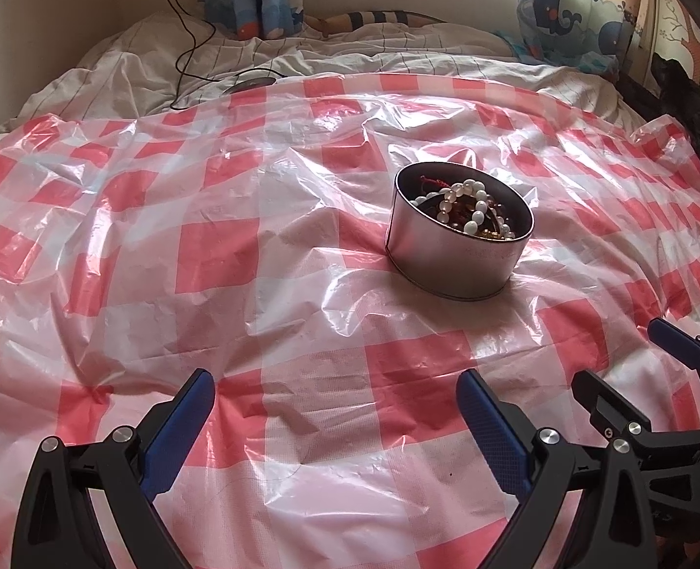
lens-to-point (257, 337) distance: 15.5 centimeters
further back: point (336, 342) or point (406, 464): Point (336, 342)
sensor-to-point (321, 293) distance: 16.7 centimeters
